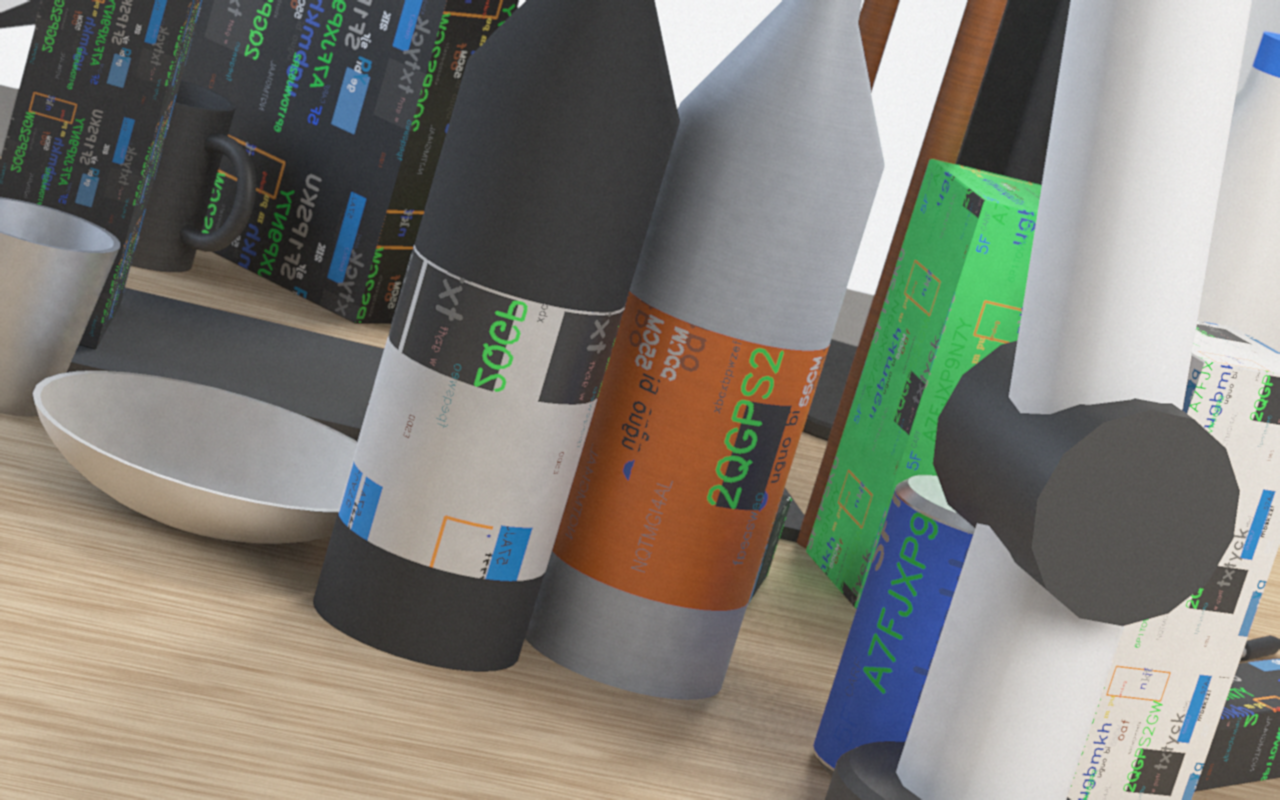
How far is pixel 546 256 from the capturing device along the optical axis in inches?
62.27

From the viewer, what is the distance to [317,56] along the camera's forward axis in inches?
84.39

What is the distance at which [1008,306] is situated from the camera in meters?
1.857

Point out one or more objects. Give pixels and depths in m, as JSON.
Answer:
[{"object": "plug", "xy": [1260, 647], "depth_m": 2.002}]

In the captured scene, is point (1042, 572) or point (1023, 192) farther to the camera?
point (1023, 192)

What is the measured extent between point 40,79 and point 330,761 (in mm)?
509

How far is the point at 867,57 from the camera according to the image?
2.064 meters

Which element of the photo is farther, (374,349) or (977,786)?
(374,349)

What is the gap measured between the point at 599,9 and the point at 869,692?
11.50 inches

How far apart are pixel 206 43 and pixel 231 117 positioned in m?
0.087

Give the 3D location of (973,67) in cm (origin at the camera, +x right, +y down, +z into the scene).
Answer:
(15.7, -15.6, 190.4)

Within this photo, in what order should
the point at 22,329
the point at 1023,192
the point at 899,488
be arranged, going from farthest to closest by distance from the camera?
the point at 1023,192
the point at 22,329
the point at 899,488

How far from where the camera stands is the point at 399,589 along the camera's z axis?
1615 mm

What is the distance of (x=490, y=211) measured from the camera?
158.1cm

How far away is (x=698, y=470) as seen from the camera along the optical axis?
1643mm

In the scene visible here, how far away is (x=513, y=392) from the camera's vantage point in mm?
1595

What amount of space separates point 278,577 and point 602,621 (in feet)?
0.446

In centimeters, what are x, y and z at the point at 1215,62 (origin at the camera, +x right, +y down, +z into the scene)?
(20.5, -12.0, 144.4)
